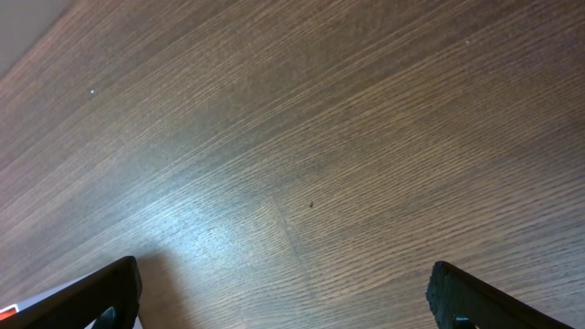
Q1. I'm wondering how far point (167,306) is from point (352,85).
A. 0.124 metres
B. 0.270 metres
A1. B. 0.270 metres

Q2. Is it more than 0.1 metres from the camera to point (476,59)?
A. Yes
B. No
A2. A. Yes

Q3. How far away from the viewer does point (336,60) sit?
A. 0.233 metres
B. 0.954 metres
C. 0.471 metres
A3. A. 0.233 metres

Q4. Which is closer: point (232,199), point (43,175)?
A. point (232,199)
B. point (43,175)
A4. A. point (232,199)

